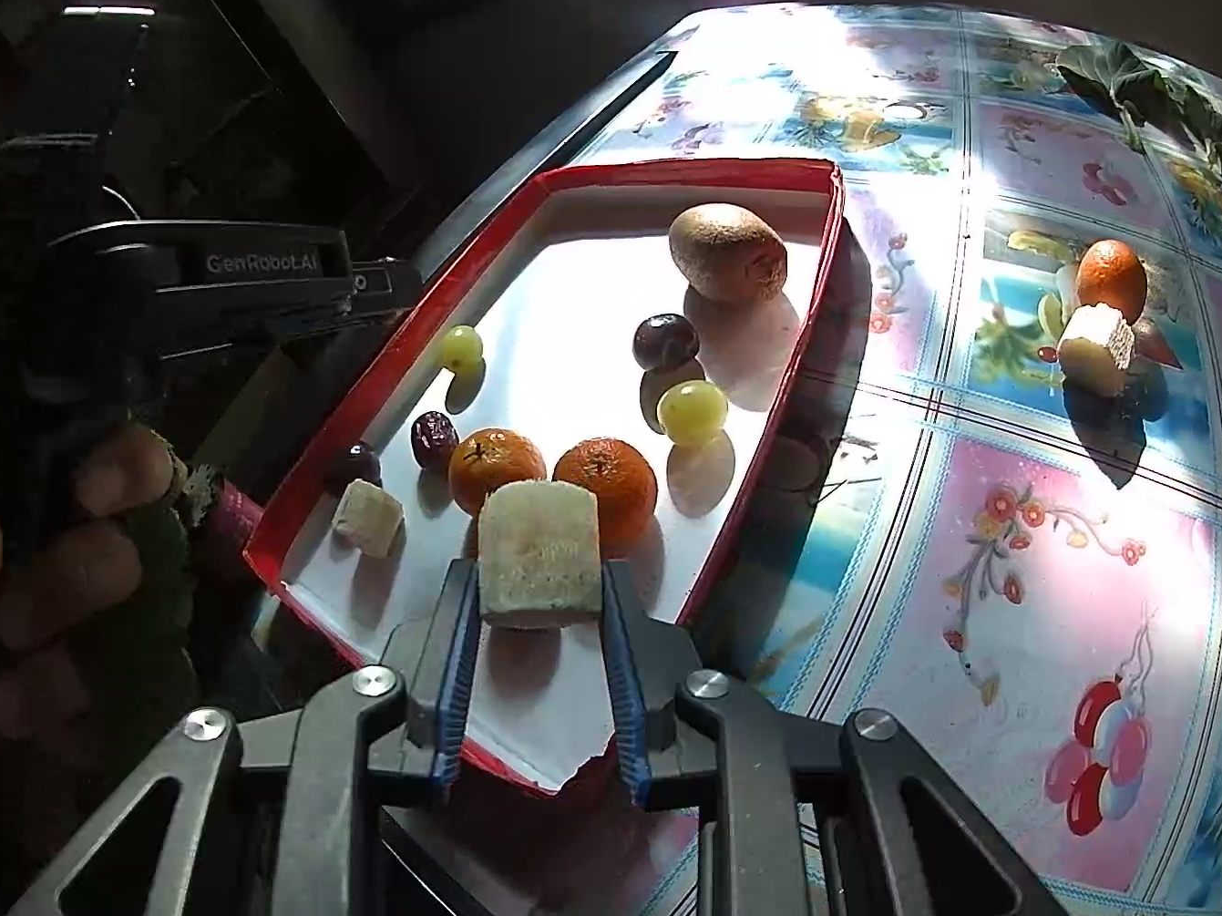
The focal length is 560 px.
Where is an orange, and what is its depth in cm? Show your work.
Location: (611, 468)
Edges: (581, 442), (643, 532)
Span in the image = √((643 - 581)² + (532 - 442)²) = 109 px
True span ≈ 3.6 cm
Distance = focal length × true span / span in the image = 560 × 3.6 / 109 = 18.5 cm
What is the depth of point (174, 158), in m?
1.341
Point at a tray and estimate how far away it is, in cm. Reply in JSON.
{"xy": [559, 279], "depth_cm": 31.2}
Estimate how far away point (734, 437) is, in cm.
19.9
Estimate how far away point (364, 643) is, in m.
0.216
